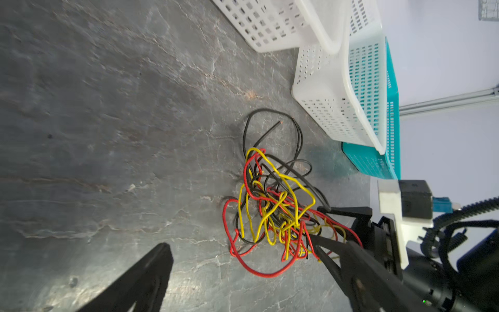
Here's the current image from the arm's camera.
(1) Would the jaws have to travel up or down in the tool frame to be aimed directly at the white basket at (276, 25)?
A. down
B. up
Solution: B.
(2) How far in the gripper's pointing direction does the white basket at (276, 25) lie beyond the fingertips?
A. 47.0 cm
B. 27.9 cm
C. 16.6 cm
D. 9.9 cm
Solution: C.
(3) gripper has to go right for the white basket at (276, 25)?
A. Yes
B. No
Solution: A.
